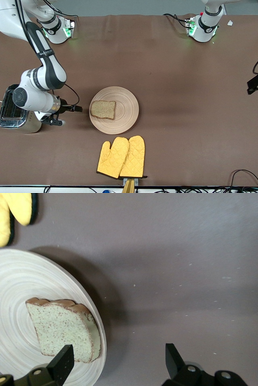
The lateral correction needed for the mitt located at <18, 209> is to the left.
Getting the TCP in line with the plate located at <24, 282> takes 18.2 centimeters left and 6.0 centimeters up.
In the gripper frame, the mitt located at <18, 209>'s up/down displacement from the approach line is 18.0 centimeters up.
